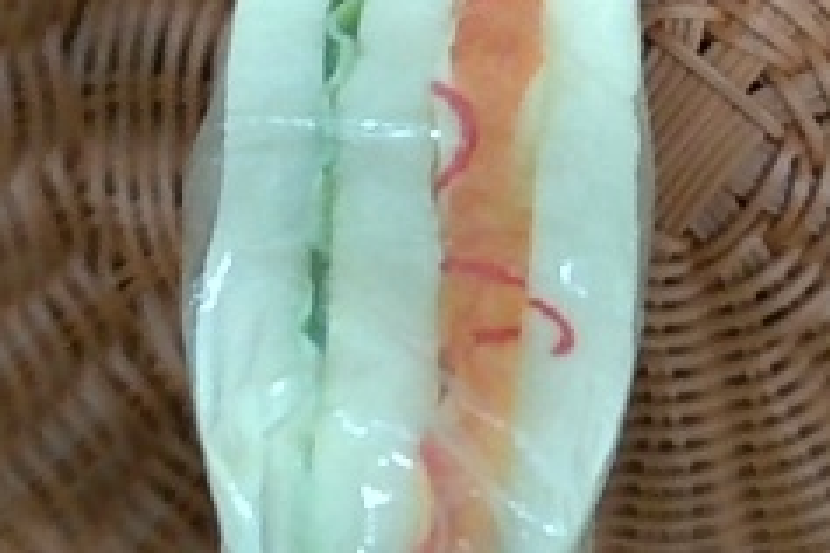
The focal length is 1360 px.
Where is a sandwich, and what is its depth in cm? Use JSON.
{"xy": [422, 341], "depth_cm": 14.0}
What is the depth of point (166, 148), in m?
0.253
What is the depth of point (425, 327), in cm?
14.1
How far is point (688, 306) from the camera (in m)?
0.252
